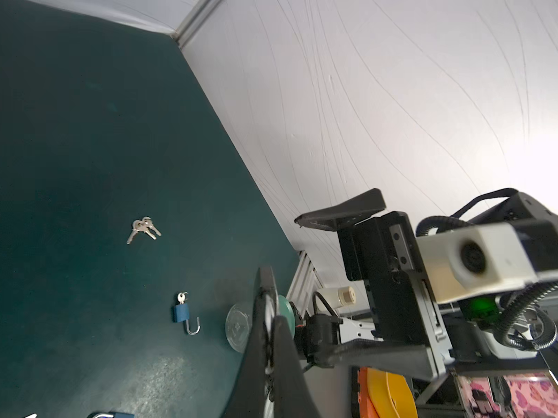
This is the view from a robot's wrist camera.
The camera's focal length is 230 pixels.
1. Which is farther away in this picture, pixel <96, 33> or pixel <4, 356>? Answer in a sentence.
Given pixel <96, 33> and pixel <4, 356>, the farther one from the lens is pixel <96, 33>.
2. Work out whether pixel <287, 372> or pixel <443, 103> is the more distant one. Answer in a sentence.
Between pixel <287, 372> and pixel <443, 103>, the greater distance from the camera belongs to pixel <443, 103>.
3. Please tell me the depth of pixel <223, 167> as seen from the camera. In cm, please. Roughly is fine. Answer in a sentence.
Seen from the camera, pixel <223, 167> lies at a depth of 61 cm.
